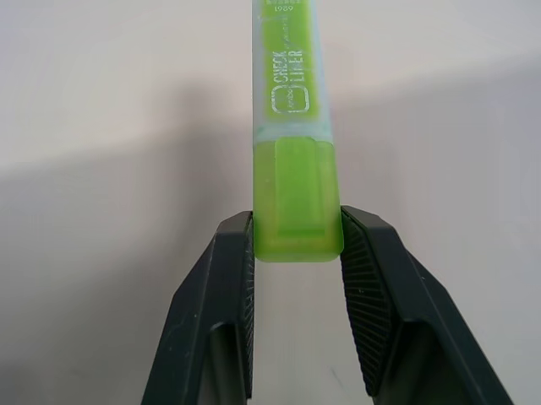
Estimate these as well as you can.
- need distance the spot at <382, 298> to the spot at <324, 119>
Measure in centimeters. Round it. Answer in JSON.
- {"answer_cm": 6}
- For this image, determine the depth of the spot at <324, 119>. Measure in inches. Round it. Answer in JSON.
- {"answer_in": 4}
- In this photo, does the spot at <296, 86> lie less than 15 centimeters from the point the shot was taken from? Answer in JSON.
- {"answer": true}
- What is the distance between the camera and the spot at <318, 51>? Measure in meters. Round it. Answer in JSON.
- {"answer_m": 0.11}
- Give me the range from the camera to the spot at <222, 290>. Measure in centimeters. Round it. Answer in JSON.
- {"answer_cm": 6}
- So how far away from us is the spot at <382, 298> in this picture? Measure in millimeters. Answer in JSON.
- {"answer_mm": 62}
